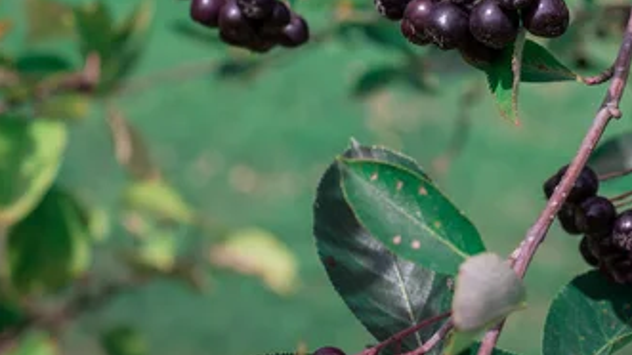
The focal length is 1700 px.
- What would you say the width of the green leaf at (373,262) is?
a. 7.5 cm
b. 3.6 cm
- b
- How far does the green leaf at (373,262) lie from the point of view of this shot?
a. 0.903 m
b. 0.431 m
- b
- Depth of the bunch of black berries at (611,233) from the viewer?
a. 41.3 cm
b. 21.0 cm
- a
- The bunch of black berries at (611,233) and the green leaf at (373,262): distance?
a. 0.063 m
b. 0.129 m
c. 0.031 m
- a
